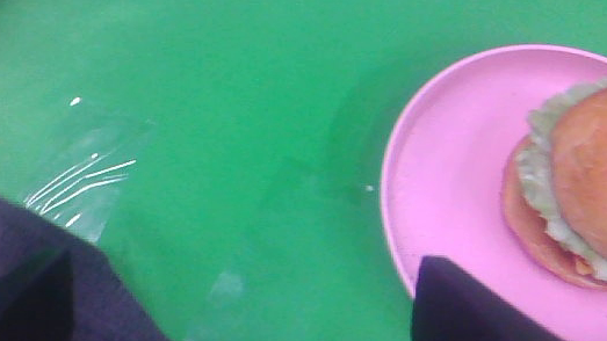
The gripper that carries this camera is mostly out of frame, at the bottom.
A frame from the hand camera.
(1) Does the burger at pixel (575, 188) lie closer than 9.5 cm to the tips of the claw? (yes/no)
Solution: no
